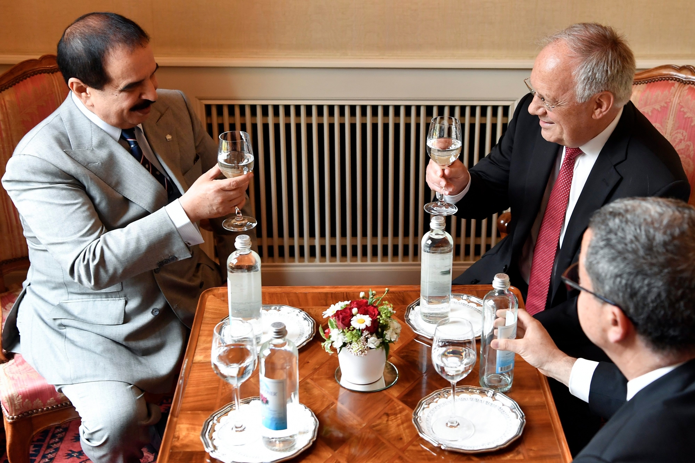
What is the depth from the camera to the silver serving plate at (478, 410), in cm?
126.1
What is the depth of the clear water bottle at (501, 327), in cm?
137.1
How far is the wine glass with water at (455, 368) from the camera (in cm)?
121.9
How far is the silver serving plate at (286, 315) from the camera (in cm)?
160.1
